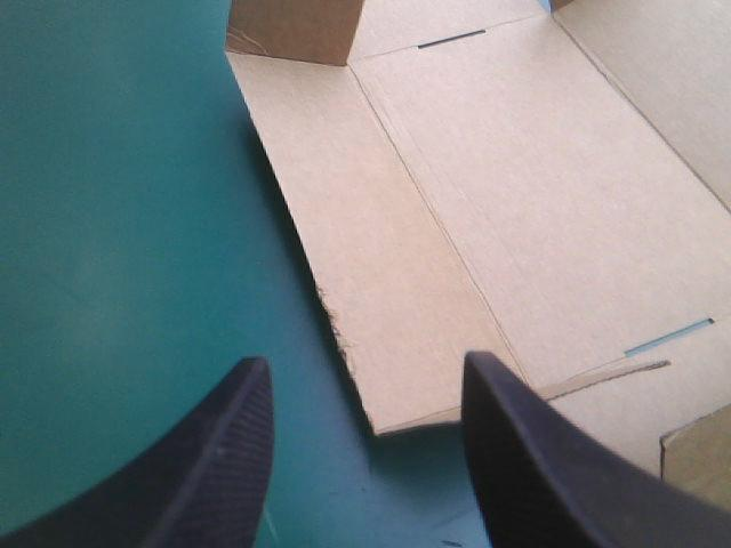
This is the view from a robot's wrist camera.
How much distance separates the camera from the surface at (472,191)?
354 mm
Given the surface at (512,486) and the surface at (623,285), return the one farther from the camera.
The surface at (623,285)
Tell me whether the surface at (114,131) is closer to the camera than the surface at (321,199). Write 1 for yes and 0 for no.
0
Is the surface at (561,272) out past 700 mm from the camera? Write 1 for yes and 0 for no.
0
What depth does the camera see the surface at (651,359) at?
295 mm
